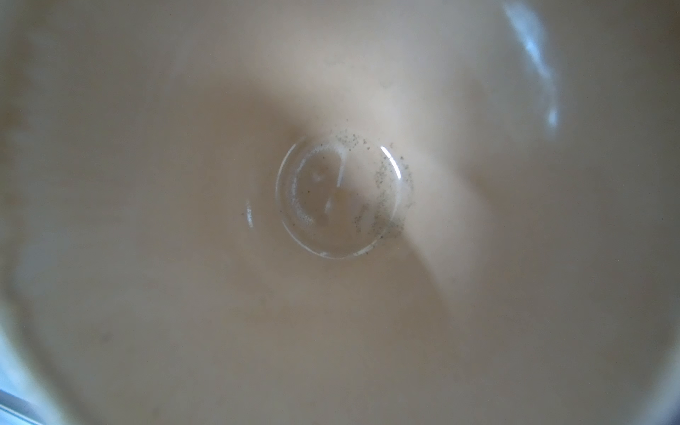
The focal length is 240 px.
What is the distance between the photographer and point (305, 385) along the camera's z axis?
0.079m

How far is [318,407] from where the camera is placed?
0.062m

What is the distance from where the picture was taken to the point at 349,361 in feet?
0.281
